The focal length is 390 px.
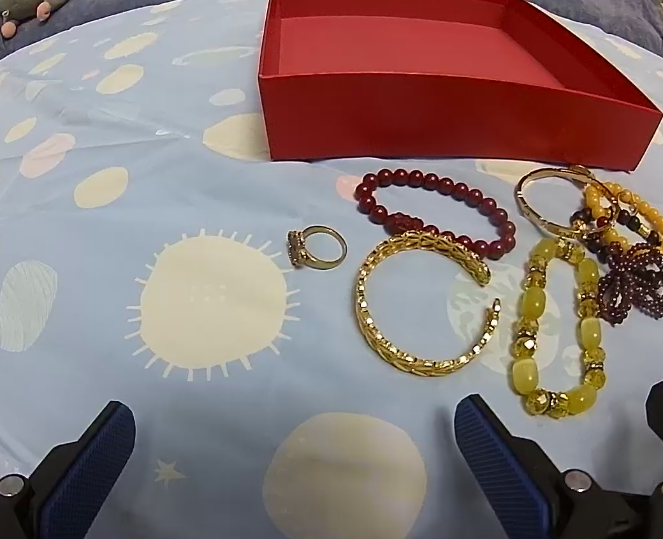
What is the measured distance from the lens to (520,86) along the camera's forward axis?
15.8 cm

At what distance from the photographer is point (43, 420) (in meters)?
0.112

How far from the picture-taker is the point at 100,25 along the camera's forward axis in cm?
39.8

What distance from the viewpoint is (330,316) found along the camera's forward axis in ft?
0.472

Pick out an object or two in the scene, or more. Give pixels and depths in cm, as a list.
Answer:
- empty red box (444, 63): 26.9 cm

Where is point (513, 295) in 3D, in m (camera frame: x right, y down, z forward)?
(0.076, 0.010, 0.150)

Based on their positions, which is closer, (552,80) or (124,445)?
(124,445)

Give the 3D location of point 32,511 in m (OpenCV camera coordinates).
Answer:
(-0.058, 0.048, 0.049)

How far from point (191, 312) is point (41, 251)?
99mm

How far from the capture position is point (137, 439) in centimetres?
11.3

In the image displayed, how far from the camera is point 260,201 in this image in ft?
0.581

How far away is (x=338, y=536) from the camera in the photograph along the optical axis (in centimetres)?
9.9

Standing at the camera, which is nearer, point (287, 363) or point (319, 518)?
point (319, 518)

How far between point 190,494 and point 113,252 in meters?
0.112

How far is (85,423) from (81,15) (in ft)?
3.497

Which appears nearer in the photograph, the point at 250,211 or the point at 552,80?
the point at 250,211

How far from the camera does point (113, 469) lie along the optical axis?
0.283 feet

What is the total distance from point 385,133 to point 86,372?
16.9 cm
